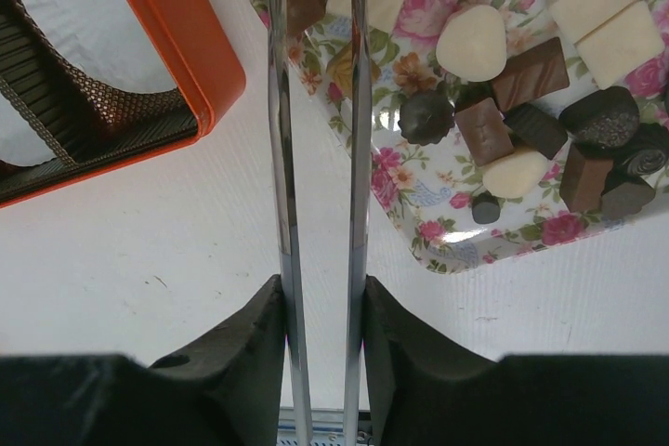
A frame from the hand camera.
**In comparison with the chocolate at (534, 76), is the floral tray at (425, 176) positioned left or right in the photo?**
left

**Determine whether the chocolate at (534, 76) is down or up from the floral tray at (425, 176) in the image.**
up

